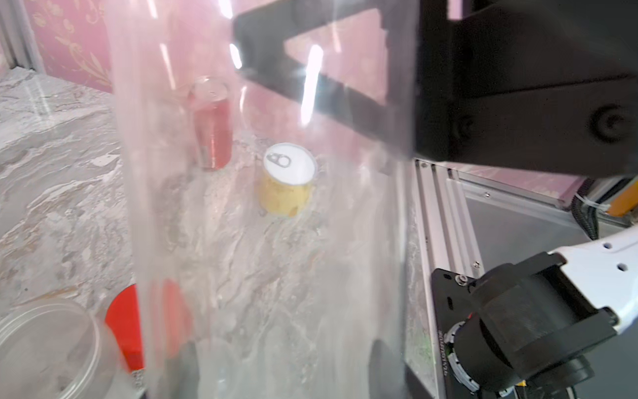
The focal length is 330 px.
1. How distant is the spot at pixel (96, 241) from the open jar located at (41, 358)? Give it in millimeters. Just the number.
200
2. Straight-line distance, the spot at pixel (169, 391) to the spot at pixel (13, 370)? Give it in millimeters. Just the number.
188
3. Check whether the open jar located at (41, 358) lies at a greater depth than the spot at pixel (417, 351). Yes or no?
no
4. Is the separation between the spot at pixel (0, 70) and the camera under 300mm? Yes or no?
no
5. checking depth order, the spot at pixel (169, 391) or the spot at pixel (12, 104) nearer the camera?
spot at pixel (169, 391)
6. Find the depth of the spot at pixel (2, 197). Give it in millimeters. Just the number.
362
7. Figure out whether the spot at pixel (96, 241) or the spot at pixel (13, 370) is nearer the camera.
spot at pixel (13, 370)
